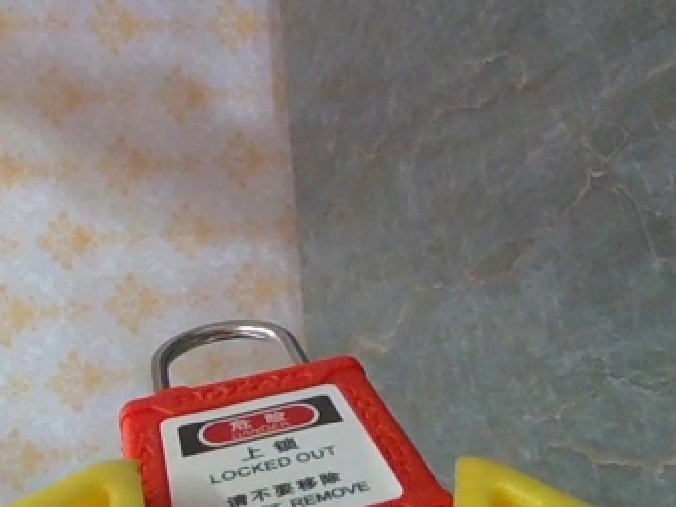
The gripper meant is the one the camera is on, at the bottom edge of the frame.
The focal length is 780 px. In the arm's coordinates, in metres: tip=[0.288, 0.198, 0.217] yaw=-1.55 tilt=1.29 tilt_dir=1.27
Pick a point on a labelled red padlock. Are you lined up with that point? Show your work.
Labelled red padlock: pixel (289, 492)
Where the gripper would land if lowered straight down: right of the picture
Gap right in the picture: about 0.005 m (measured parallel to the ground, though from here the point appears left of the landing spot)
Gap up in the picture: about 0.005 m
Picture right, in the arm's axes = (cos(yaw), sin(yaw)) = (cos(-1.55), sin(-1.55)) = (0.021, -1.000)
Picture up, in the arm's axes = (-sin(yaw), cos(yaw)) = (1.000, 0.021)
Move = gap right * picture right + gap up * picture up = 0.005 * (0.021, -1.000) + 0.005 * (1.000, 0.021) = (0.005, -0.005) m
Goal = tip + move = (0.288, 0.198) + (0.005, -0.005) = (0.293, 0.193) m
Distance to move = sqrt(0.005^2 + (-0.005)^2) = 0.007 m
Lined up (within 0.02 m)? 0.007 < 0.02, so yes
